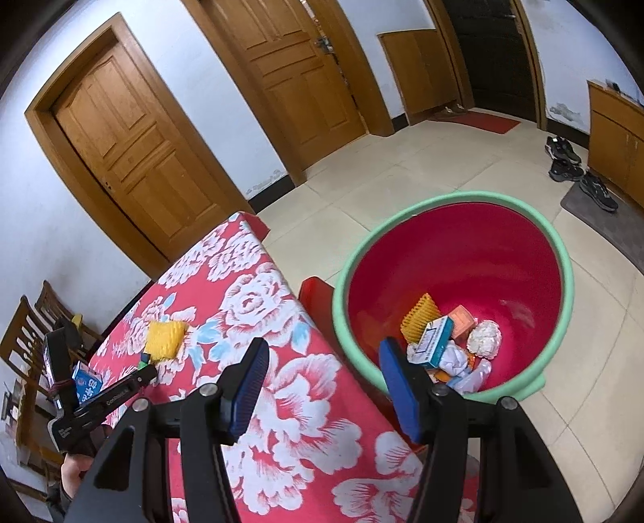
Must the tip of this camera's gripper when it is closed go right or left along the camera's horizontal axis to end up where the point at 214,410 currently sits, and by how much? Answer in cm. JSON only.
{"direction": "left", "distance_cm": 3.8}

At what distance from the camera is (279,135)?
1.459 metres

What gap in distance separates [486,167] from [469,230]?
1.202 metres

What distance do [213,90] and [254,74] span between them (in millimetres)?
393

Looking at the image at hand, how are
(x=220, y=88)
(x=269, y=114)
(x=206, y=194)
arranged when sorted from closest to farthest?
1. (x=220, y=88)
2. (x=269, y=114)
3. (x=206, y=194)

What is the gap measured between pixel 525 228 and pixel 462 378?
237 millimetres

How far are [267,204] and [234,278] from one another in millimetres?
1546

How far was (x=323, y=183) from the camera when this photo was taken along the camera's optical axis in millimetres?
1594

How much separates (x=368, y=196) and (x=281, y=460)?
1.321 m

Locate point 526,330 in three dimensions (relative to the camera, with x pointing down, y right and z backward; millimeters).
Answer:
(73, 290, -259)

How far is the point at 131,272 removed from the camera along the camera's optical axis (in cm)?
149.4

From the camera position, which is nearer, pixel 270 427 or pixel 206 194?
pixel 270 427

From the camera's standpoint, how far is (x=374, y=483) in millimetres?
107

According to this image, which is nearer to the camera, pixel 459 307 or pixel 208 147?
pixel 459 307

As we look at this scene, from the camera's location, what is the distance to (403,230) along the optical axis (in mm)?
299

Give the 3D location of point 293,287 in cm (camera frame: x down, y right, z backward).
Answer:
(3.2, -13.1, -108.7)

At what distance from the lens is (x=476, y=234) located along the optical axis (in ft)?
0.893

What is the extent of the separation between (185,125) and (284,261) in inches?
43.34

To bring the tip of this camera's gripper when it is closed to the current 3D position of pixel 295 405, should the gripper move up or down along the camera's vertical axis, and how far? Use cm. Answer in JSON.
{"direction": "down", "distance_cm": 5.5}

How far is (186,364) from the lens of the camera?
0.240 meters

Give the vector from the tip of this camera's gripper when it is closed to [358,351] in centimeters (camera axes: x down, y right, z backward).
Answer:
(2.4, 2.9, -7.3)

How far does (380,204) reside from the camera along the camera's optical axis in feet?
3.940

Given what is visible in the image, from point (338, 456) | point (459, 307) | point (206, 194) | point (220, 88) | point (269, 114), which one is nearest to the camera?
point (338, 456)

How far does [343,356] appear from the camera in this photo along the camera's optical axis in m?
0.230

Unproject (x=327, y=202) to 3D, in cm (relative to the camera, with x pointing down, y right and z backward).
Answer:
(-45.9, 2.7, -141.7)

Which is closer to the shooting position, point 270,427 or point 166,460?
point 166,460

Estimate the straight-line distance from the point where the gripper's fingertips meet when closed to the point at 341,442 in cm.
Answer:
6.8
